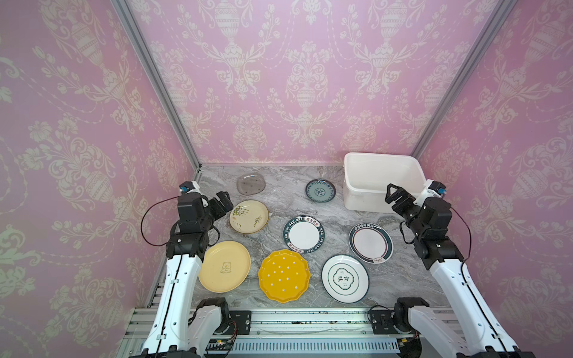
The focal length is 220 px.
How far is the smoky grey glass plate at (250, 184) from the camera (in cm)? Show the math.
Opposite edges: (236, 184), (265, 184)
Actual size ~ 14.6 cm
Size in the image = 265 - 236 = 29 px
Depth = focal length * actual size / size in the image = 220 * 14.6 / 29 = 110.8 cm
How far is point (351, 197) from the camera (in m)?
0.961
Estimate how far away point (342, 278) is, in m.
0.845
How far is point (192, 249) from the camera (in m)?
0.505
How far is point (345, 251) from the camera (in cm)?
92.2
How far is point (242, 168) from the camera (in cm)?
122.6
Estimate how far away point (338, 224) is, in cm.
100.2
